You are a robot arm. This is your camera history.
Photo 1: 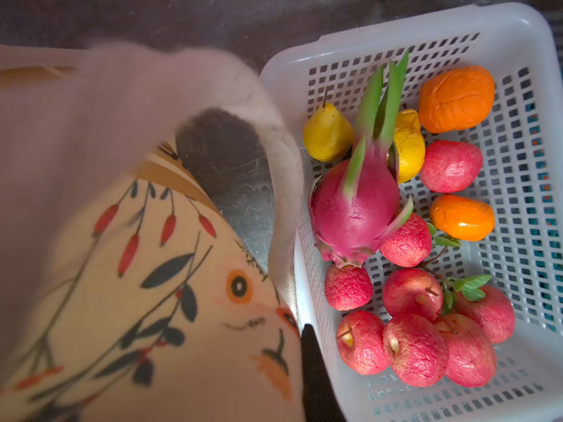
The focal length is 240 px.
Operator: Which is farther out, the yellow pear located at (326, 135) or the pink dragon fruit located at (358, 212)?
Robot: yellow pear
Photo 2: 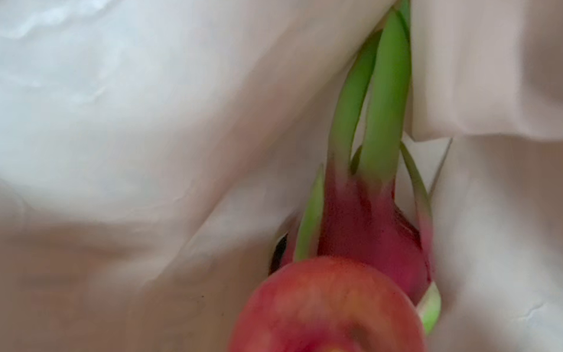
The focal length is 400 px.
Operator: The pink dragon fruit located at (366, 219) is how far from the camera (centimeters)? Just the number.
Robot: 18.7
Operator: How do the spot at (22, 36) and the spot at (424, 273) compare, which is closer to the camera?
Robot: spot at (22, 36)
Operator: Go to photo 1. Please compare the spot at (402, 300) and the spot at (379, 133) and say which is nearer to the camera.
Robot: spot at (379, 133)
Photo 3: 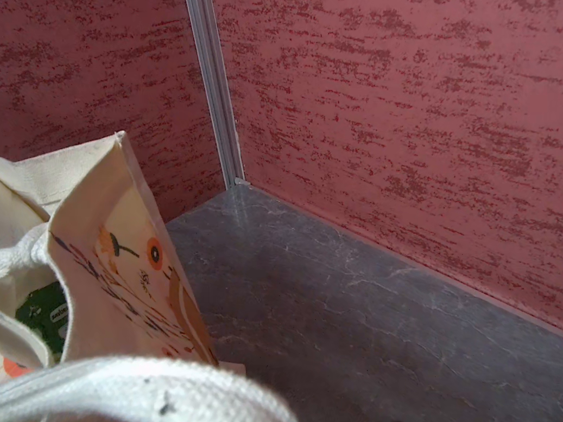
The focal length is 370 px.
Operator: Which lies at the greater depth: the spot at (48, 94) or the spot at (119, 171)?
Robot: spot at (48, 94)
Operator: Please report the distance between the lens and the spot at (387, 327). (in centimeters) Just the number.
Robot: 46.9
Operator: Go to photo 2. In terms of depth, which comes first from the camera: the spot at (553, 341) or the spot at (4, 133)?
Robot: spot at (4, 133)
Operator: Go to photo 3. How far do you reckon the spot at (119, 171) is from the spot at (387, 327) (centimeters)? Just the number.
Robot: 36.8
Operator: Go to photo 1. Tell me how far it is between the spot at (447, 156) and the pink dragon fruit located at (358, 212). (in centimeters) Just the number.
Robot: 12.3
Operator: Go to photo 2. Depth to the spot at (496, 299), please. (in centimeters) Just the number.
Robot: 20.0
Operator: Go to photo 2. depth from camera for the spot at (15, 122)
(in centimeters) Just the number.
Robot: 8.5
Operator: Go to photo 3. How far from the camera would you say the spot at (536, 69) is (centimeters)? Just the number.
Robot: 36.1
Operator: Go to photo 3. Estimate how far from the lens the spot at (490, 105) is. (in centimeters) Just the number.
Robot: 40.8
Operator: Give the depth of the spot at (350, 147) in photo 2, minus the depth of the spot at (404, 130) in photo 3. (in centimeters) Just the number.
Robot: -32.1
